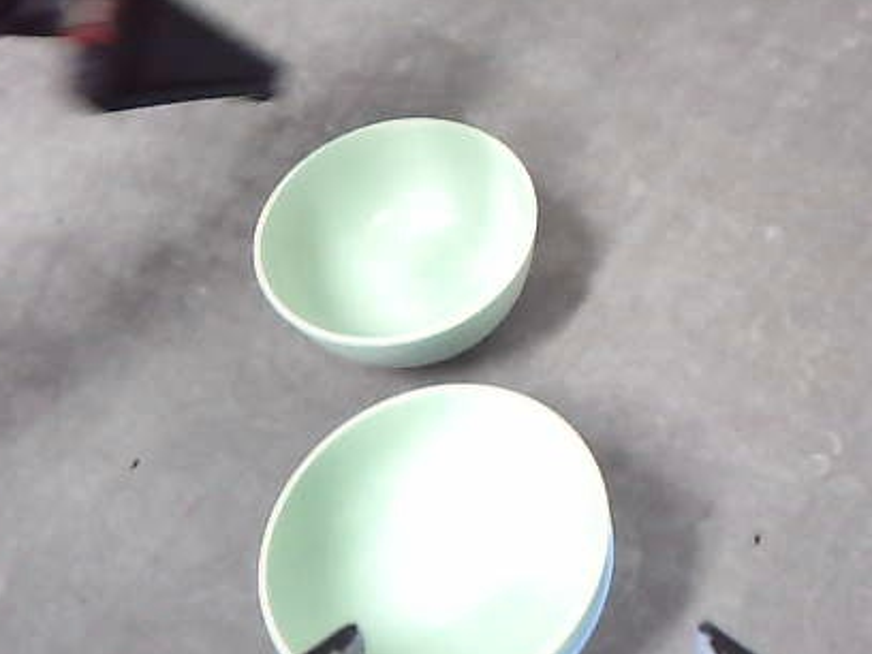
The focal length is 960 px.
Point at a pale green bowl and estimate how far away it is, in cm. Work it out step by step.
Location: (392, 246)
Endpoints: (255, 241), (533, 241)
Span in the image = 533 - 255 = 278 px
Actual span: about 13.1 cm
Depth = focal length * actual span / span in the image = 960 * 13.1 / 278 = 45.2 cm
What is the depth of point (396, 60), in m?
0.58
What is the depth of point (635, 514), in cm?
43.0
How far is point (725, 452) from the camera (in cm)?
43.5
